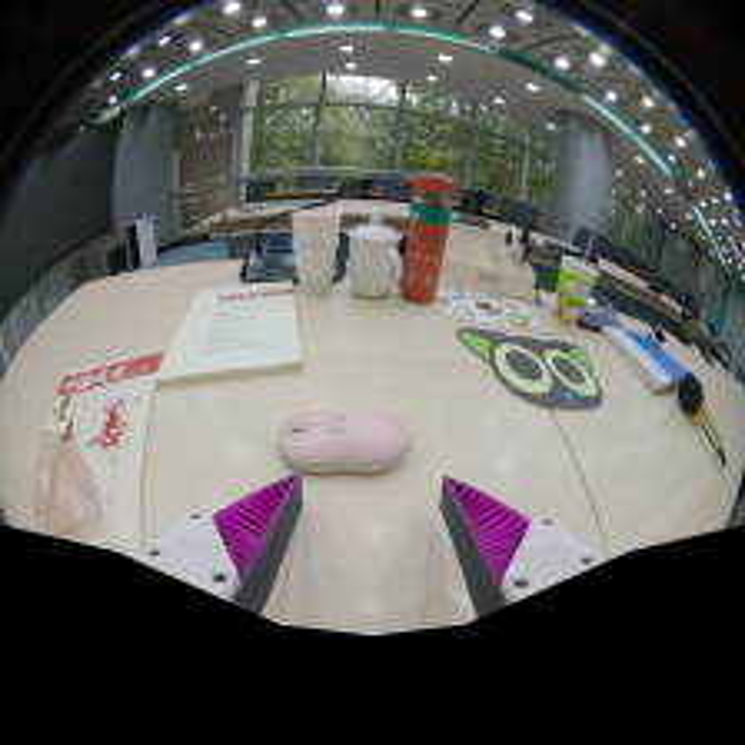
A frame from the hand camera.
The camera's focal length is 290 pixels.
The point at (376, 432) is 0.029 m above the work surface.
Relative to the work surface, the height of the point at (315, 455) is 0.021 m.
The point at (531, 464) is 0.000 m above the work surface.
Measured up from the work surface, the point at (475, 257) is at 0.063 m.
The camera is 0.199 m above the work surface.
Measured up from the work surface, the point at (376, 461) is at 0.017 m.
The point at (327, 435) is 0.028 m above the work surface.
